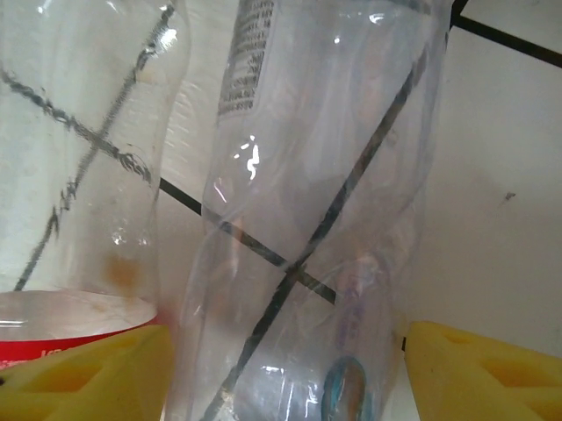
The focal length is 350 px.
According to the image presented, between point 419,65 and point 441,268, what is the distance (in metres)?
0.068

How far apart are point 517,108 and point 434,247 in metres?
0.051

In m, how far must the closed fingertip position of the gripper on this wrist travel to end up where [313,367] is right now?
0.031

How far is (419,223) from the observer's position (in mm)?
113

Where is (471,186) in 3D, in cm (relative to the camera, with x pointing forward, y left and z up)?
(11.0, -6.1, 0.9)

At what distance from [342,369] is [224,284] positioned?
0.050 metres

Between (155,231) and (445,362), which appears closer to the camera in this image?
(445,362)

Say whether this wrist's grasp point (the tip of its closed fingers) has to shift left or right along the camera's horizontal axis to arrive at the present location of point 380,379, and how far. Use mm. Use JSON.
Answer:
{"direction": "right", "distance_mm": 30}

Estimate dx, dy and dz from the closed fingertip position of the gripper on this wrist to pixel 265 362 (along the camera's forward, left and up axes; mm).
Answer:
(28, 7, -18)

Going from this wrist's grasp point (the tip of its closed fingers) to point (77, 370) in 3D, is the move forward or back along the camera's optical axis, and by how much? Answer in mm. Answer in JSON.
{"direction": "back", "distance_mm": 22}

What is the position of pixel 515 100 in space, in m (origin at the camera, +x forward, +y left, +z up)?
(0.108, -0.074, 0.036)

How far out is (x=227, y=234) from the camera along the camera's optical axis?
128mm

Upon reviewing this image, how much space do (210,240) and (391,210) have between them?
66 millimetres

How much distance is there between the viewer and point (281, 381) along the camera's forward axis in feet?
0.392

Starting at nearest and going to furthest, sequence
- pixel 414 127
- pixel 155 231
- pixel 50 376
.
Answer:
pixel 50 376
pixel 414 127
pixel 155 231

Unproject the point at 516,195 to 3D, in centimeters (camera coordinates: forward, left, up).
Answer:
(10.6, -7.3, 0.6)

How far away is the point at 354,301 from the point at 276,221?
0.038 meters

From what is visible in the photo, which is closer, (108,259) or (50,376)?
(50,376)

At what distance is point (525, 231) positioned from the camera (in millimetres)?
105

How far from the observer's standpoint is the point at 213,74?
0.135 m

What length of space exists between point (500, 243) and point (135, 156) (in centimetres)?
13.5

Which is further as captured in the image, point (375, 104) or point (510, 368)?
point (375, 104)

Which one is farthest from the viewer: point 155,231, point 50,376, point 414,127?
point 155,231

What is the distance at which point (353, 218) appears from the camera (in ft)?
0.386

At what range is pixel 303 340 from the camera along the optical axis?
0.119 metres

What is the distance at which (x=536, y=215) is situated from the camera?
104 millimetres

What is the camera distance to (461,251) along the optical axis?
109 mm
